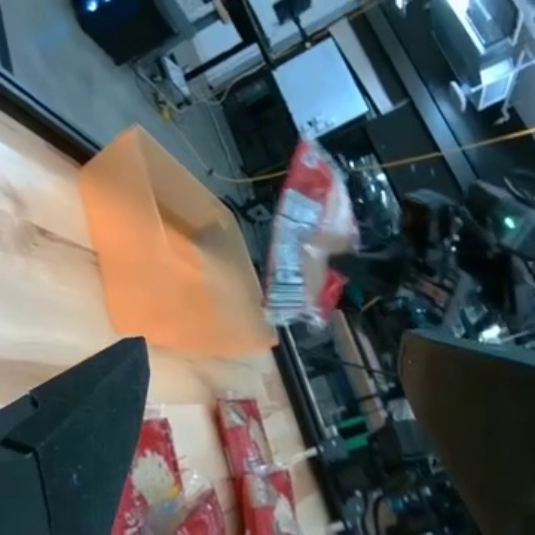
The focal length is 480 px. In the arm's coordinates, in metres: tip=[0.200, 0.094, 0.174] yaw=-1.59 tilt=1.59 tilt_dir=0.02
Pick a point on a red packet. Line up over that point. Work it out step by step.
Red packet: pixel (153, 482)
Where the gripper would land: left of the picture
Offset right in the picture ≈ 0.126 m
Offset up in the picture ≈ 0.154 m
Picture right, in the arm's axes = (cos(yaw), sin(yaw)) = (cos(-1.59), sin(-1.59)) = (-0.019, -1.000)
Picture up, in the arm's axes = (-sin(yaw), cos(yaw)) = (1.000, -0.019)
Move = offset right × picture right + offset up × picture up = 0.126 × (-0.019, -1.000) + 0.154 × (1.000, -0.019) = (0.152, -0.129) m
New position = tip + move = (0.200, 0.094) + (0.152, -0.129) = (0.352, -0.035) m
Distance to move = √(0.152² + (-0.129)²) = 0.199 m
Lined up to begin with (within 0.02 m)? 0.199 ≥ 0.02, so no
